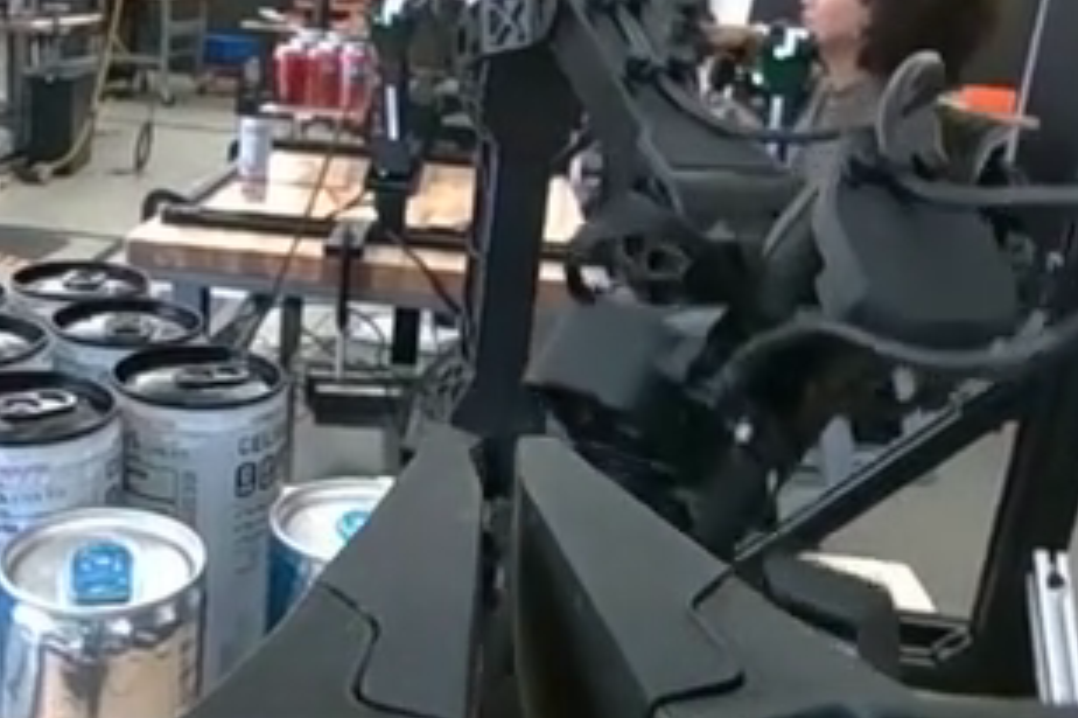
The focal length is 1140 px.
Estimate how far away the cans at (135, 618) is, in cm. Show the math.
True span ≈ 4.9 cm
Endpoints: (5, 618), (208, 618)
Span in the image = 208 - 5 = 203 px
Depth = focal length · true span / span in the image = 1140 · 4.9 / 203 = 27.5 cm
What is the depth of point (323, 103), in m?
2.340
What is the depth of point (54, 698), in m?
0.271
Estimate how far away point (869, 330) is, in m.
0.357
